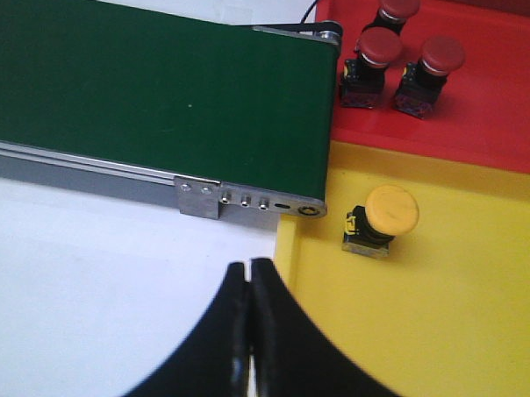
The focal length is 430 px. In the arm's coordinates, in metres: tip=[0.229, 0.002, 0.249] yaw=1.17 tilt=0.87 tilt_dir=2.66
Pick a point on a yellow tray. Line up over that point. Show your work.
Yellow tray: pixel (442, 328)
Where the gripper would land: (230, 373)
Gap right in the image ≈ 0.165 m
Gap up in the image ≈ 0.031 m
Image right, in the arm's axes = (cos(yaw), sin(yaw)) = (cos(1.17), sin(1.17)) = (0.390, 0.921)
Image up, in the arm's axes = (-sin(yaw), cos(yaw)) = (-0.921, 0.390)
Move = gap right × image right + gap up × image up = 0.165 × (0.390, 0.921) + 0.031 × (-0.921, 0.390) = (0.036, 0.164) m
Target = tip + move = (0.229, 0.002) + (0.036, 0.164) = (0.265, 0.166) m
Distance to move = √(0.036² + 0.164²) = 0.168 m
Lined up to begin with (within 0.02 m)? 0.168 ≥ 0.02, so no
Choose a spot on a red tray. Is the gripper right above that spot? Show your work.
Red tray: pixel (486, 108)
Where the gripper would land: (230, 373)
Gap right in the image ≈ 0.259 m
Gap up in the image ≈ 0.243 m
Image right, in the arm's axes = (cos(yaw), sin(yaw)) = (cos(1.17), sin(1.17)) = (0.390, 0.921)
Image up, in the arm's axes = (-sin(yaw), cos(yaw)) = (-0.921, 0.390)
Move = gap right × image right + gap up × image up = 0.259 × (0.390, 0.921) + 0.243 × (-0.921, 0.390) = (-0.123, 0.333) m
Target = tip + move = (0.229, 0.002) + (-0.123, 0.333) = (0.106, 0.335) m
Distance to move = √((-0.123)² + 0.333²) = 0.355 m
Lined up (within 0.02 m)? 0.355 ≥ 0.02, so no
